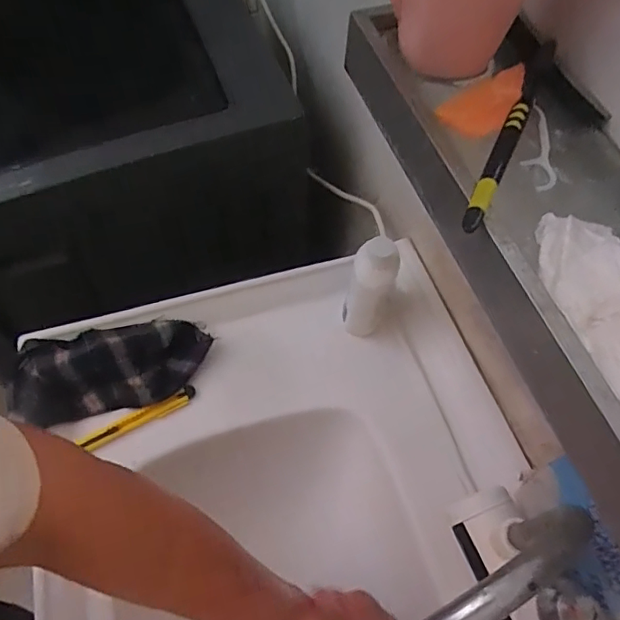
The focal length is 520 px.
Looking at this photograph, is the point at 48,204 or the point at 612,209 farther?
the point at 48,204

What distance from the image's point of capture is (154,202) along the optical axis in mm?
714

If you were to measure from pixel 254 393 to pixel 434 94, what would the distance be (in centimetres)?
37.6

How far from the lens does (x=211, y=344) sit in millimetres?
581

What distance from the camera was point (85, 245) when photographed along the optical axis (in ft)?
2.188

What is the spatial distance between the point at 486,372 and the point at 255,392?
0.254 m

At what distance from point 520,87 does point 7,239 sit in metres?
0.579

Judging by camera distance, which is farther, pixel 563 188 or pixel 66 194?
pixel 66 194

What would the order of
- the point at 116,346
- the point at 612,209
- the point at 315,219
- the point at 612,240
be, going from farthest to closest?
the point at 315,219 > the point at 116,346 > the point at 612,209 > the point at 612,240

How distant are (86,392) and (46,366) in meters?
0.049

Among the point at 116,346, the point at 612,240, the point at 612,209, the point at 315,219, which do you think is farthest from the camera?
the point at 315,219

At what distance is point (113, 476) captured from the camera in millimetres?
303

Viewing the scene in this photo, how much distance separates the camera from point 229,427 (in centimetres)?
56.5

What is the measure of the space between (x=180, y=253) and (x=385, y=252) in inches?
16.07

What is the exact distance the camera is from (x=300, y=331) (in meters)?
0.624

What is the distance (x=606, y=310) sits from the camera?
25.0cm

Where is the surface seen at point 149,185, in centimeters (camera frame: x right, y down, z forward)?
(-21.2, -16.5, 68.4)

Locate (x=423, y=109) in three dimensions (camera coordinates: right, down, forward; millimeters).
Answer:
(72, -128, 328)

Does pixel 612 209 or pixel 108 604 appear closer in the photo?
pixel 612 209

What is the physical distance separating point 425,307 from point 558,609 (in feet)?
1.165

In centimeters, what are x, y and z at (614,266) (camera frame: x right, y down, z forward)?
(15.2, -2.2, 25.8)

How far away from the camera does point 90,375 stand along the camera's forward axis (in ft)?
1.761

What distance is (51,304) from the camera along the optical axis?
0.677 m
